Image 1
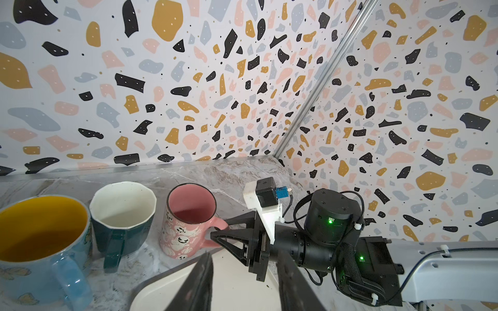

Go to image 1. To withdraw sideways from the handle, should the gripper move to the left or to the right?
right
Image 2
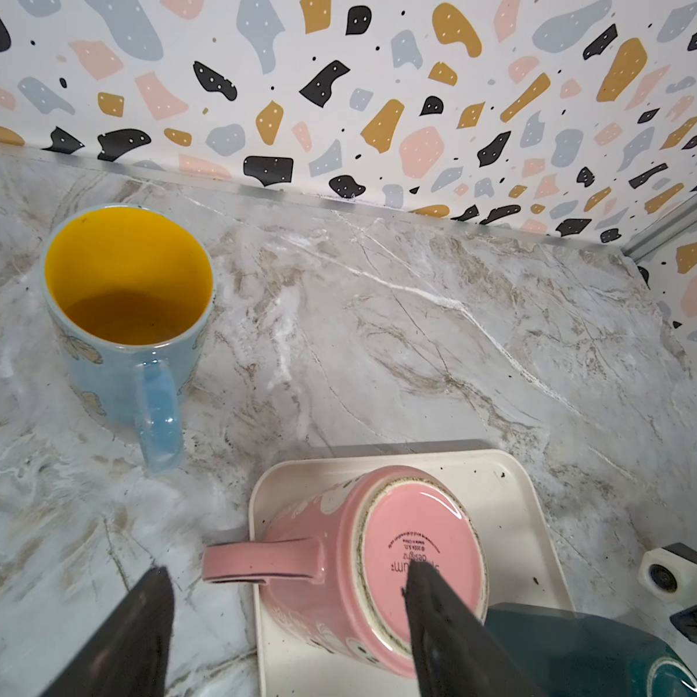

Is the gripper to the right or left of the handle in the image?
right
